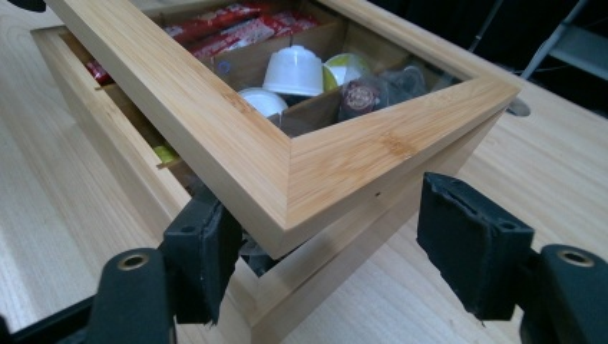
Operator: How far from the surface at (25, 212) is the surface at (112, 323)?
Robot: 8.0 in.
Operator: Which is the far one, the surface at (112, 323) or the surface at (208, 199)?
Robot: The surface at (208, 199).
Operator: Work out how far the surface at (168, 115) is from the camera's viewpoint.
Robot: 3.5 in.
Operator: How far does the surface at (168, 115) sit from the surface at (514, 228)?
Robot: 3.6 in.
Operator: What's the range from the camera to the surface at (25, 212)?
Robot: 7.5 in.
